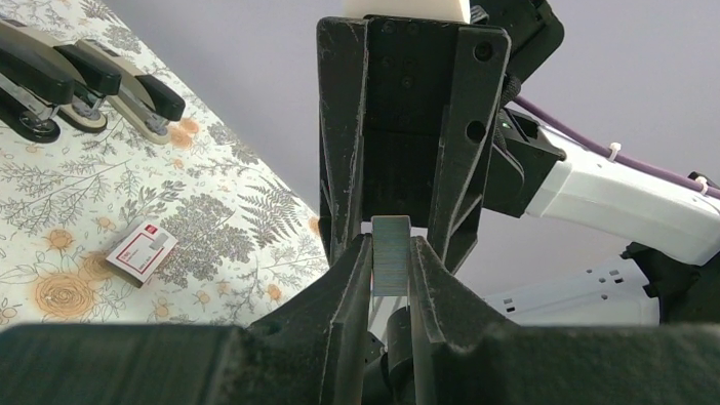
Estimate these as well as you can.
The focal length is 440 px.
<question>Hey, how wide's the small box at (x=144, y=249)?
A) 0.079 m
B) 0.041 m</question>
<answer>B) 0.041 m</answer>
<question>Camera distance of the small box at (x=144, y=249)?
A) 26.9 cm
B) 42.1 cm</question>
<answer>B) 42.1 cm</answer>
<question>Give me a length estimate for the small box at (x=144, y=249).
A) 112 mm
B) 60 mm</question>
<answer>B) 60 mm</answer>
